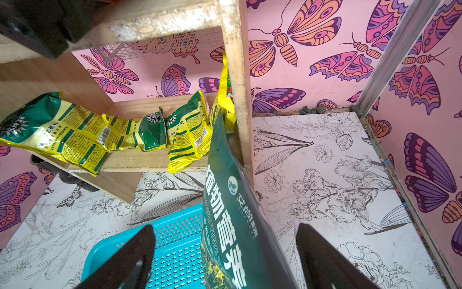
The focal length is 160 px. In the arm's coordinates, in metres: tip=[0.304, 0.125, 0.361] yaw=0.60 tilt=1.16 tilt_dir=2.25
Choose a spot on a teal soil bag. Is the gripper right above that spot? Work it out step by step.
Teal soil bag: at (244, 261)
Where the gripper would land: (241, 252)
Error right in the picture ≈ 0.002 m
Error up in the picture ≈ -0.006 m
Picture right, in the arm's axes = (cos(yaw), sin(yaw)) = (cos(0.60), sin(0.60)) = (0.825, 0.565)
Picture up, in the arm's axes = (-sin(yaw), cos(yaw)) = (-0.565, 0.825)
Move = error right · picture right + error up · picture up = 0.002 · (0.825, 0.565) + (-0.006) · (-0.565, 0.825) = (0.005, -0.004) m
Goal = tip + move = (0.304, 0.125) + (0.005, -0.004) = (0.309, 0.121) m
Length of the move = √(0.005² + (-0.004)²) = 0.006 m
Lined up (within 0.02 m)? 0.006 < 0.02, so yes
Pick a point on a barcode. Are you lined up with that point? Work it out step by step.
Barcode: at (198, 142)
Where the gripper would land: (241, 252)
Error right in the picture ≈ -0.070 m
Error up in the picture ≈ 0.155 m
Picture right, in the arm's axes = (cos(yaw), sin(yaw)) = (cos(0.60), sin(0.60)) = (0.825, 0.565)
Picture up, in the arm's axes = (-sin(yaw), cos(yaw)) = (-0.565, 0.825)
Move = error right · picture right + error up · picture up = -0.070 · (0.825, 0.565) + 0.155 · (-0.565, 0.825) = (-0.145, 0.088) m
Goal = tip + move = (0.304, 0.125) + (-0.145, 0.088) = (0.159, 0.213) m
Length of the move = √((-0.145)² + 0.088²) = 0.170 m
Lined up (within 0.02 m)? 0.170 ≥ 0.02, so no
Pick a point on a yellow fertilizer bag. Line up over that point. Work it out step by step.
Yellow fertilizer bag: at (53, 128)
Where the gripper would land: (241, 252)
Error right in the picture ≈ -0.315 m
Error up in the picture ≈ 0.172 m
Picture right, in the arm's axes = (cos(yaw), sin(yaw)) = (cos(0.60), sin(0.60)) = (0.825, 0.565)
Picture up, in the arm's axes = (-sin(yaw), cos(yaw)) = (-0.565, 0.825)
Move = error right · picture right + error up · picture up = -0.315 · (0.825, 0.565) + 0.172 · (-0.565, 0.825) = (-0.357, -0.036) m
Goal = tip + move = (0.304, 0.125) + (-0.357, -0.036) = (-0.053, 0.089) m
Length of the move = √((-0.357)² + (-0.036)²) = 0.359 m
Lined up to begin with (within 0.02 m)? 0.359 ≥ 0.02, so no
